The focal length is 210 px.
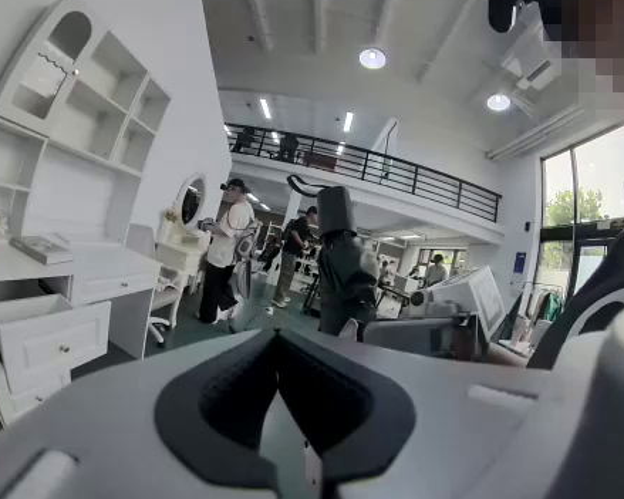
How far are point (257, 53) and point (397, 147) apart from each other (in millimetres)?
4508

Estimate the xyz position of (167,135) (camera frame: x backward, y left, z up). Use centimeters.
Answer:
(-154.1, 133.1, 105.4)

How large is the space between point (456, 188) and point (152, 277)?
6.39 metres

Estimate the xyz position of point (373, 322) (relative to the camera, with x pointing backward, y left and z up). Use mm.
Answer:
(-180, -52, -62)

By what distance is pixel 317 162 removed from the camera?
17.527ft

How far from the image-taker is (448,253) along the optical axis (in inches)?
252.04

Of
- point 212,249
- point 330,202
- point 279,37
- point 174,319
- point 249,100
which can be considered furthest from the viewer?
point 249,100

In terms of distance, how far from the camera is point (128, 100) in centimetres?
84.6

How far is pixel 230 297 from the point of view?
2.33 m

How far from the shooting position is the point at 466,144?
515.9 cm

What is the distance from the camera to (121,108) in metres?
0.79

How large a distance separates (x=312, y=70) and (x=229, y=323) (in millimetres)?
5918

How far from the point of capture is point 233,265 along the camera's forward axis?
7.544ft

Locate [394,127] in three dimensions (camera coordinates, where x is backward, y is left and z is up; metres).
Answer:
(-5.350, -2.401, 3.342)

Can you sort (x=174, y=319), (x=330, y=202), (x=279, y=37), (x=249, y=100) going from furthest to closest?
(x=249, y=100)
(x=279, y=37)
(x=174, y=319)
(x=330, y=202)

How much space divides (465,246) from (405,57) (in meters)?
5.47

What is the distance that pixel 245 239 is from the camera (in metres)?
2.30

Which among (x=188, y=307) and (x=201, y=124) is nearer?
(x=201, y=124)

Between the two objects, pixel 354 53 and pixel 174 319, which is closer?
pixel 174 319

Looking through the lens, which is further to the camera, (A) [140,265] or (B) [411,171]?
(B) [411,171]

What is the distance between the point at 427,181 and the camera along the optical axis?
505.9cm

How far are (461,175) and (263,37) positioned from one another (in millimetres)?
6289

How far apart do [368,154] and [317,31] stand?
3.31 metres
